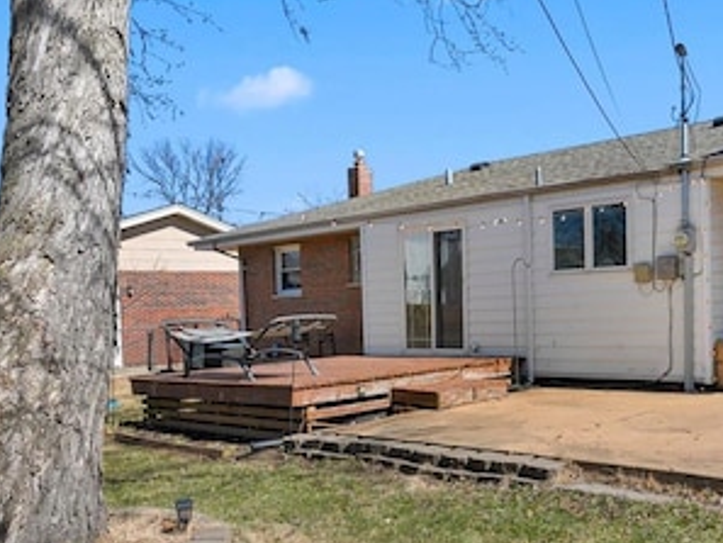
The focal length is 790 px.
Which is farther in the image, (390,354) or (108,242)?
(390,354)

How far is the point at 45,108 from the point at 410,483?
3350mm

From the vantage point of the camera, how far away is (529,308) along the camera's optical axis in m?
10.7

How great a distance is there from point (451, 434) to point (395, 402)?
6.61 ft

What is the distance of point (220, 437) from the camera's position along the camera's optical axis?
29.6 ft

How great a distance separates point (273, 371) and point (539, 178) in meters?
4.62

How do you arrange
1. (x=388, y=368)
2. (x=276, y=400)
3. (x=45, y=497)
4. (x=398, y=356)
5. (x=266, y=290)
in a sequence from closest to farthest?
(x=45, y=497), (x=276, y=400), (x=388, y=368), (x=398, y=356), (x=266, y=290)

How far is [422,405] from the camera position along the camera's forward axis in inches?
338

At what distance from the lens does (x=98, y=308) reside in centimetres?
439

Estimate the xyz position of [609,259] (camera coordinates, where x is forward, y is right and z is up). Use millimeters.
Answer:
(9775, 3213, 156)

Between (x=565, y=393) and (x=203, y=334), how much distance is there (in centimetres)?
445

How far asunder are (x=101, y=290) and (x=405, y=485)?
2.52m

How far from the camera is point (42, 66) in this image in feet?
14.2

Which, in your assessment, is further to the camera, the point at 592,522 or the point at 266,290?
the point at 266,290

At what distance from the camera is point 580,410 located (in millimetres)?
7800

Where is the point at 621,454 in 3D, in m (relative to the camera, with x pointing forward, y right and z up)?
(5.46, 1.88, -1.33)

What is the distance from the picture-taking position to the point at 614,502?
14.9 feet

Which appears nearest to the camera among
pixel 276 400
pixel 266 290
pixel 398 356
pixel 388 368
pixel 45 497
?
pixel 45 497

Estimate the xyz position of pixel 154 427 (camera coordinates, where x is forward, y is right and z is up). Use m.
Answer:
(10.10, -2.40, -1.87)

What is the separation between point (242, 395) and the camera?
856 cm

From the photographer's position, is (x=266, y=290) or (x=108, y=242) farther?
(x=266, y=290)

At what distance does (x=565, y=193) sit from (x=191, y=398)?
208 inches

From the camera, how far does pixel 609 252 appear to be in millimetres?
9782
